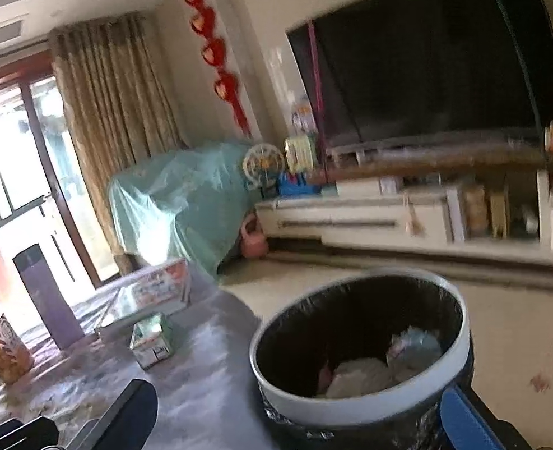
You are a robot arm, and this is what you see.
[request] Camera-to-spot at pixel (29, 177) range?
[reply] 2.98m.
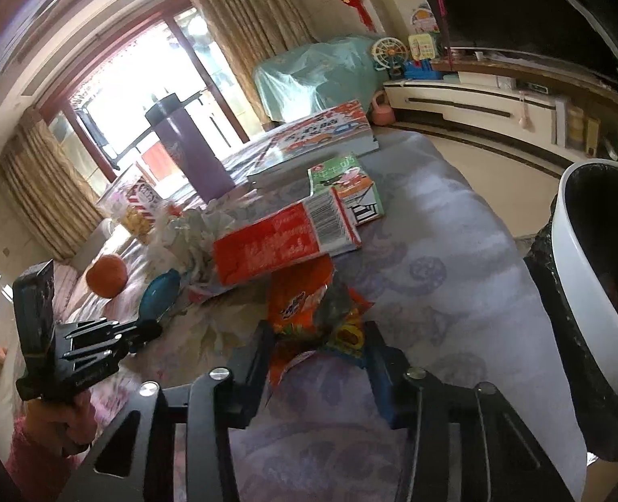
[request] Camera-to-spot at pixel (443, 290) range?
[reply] 0.12m.
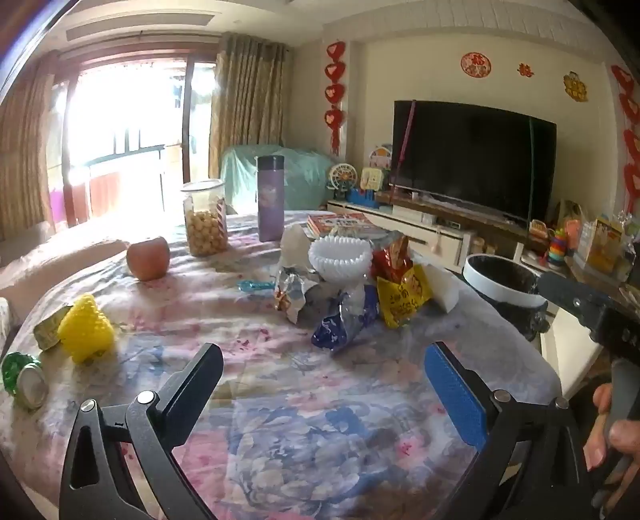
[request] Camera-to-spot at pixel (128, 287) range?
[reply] 0.33m.
